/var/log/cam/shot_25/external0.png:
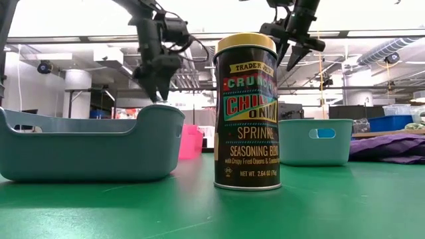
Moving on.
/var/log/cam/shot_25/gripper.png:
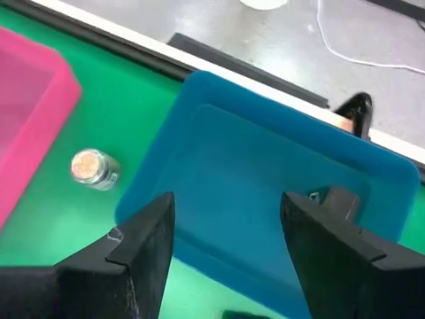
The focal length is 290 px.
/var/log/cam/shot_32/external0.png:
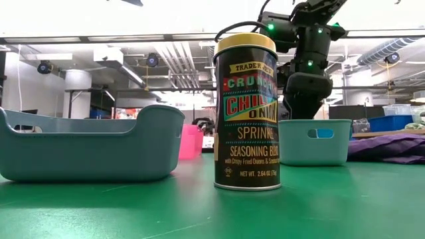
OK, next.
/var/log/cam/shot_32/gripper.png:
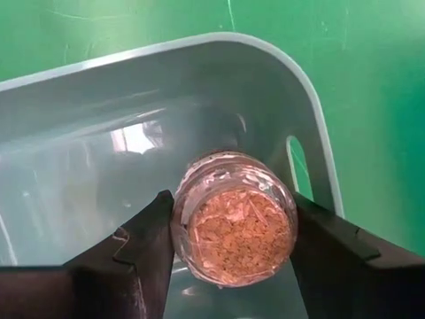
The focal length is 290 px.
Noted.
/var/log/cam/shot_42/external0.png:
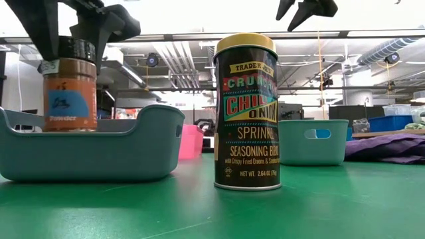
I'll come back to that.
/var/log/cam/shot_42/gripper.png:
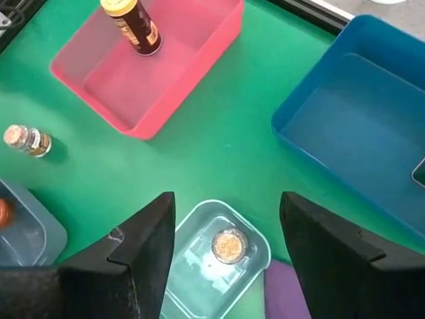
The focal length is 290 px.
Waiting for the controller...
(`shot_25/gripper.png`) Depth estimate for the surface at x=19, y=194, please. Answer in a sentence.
It's 34.7 centimeters away.

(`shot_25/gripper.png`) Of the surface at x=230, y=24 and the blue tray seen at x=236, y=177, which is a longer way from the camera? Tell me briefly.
The surface at x=230, y=24, I'd say.

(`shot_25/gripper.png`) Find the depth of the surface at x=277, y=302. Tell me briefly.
Maybe 31.3 centimeters.

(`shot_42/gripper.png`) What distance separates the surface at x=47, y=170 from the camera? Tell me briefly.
Approximately 46.3 centimeters.

